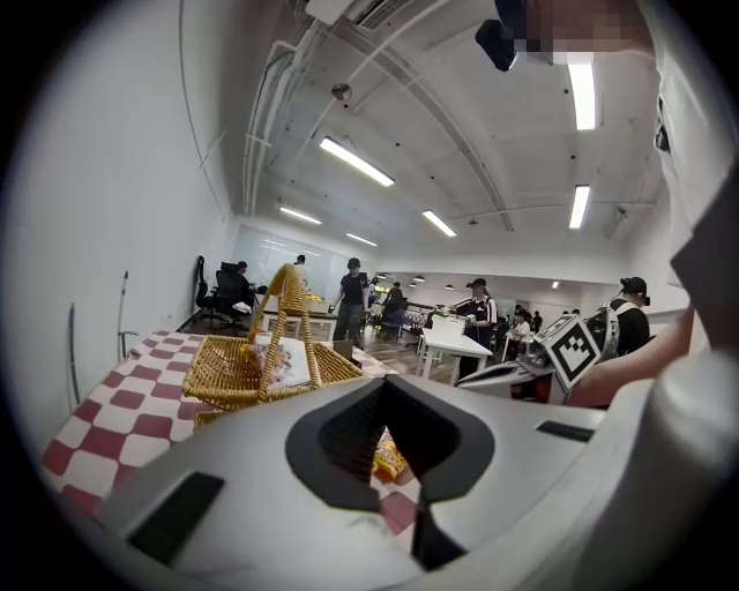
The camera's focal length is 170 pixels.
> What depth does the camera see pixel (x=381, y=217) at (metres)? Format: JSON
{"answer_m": 5.091}
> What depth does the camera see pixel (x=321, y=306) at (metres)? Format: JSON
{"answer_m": 1.893}
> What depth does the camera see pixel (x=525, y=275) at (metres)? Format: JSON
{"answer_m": 3.549}
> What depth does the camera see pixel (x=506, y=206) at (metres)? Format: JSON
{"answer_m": 2.969}
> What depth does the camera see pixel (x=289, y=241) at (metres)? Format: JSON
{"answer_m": 4.653}
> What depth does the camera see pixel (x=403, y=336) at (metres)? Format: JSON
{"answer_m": 4.616}
